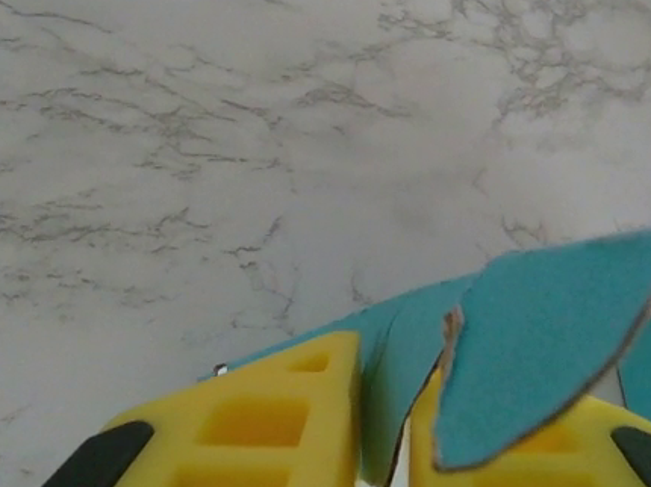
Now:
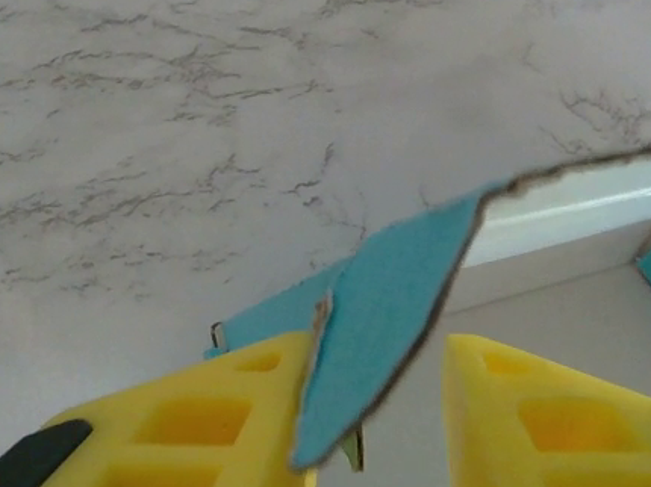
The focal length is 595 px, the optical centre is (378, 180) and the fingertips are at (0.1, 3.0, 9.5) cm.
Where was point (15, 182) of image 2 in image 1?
out of view
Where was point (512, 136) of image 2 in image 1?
[448, 247]
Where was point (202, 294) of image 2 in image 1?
[123, 328]
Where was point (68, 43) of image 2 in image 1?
[66, 80]
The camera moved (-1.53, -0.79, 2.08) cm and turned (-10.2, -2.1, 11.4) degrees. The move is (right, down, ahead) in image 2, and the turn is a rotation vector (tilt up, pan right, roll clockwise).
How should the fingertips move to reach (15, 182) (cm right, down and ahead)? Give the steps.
In image 1: out of view, so can't triangulate
Estimated depth ~ 19.1 cm
Right of the camera ~ -11.8 cm
Down from the camera ~ 0.1 cm
From the fingertips = (right, down, depth) - fingertips = (-11.8, 0.1, 19.1) - (0.1, 3.0, 9.5) = (-11.9, -2.9, 9.6) cm
Between the fingers? no
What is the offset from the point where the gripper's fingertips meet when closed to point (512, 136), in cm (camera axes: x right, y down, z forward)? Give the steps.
In image 1: (448, 247)
Lens distortion: small
With the camera's turn undone = (448, 247) rotated by (10.2, 2.1, -11.4) degrees = (471, 124)
Parallax in x = 471 - 512 = -41 px
Pixels from centre = 471 - 378 = 93 px
Depth = (focal length * move right - pixels from centre * move ahead) / parallax = (595 * (-1.53) - 93 * 2.08) / (-41) = (-910.35 - 193.44) / (-41) = -1103.79 / (-41) = 26.9 cm
Right of the camera = (x - centre x) * depth / focal length = (512 - 378) * 26.9 / 595 = 6.1 cm
Down from the camera = (y - centre y) * depth / focal length = (136 - 180) * 26.9 / 595 = -2.0 cm
From the fingertips = (right, down, depth) - fingertips = (6.1, -2.0, 26.9) - (0.1, 3.0, 9.5) = (6.0, -5.0, 17.4) cm
Between the fingers? no
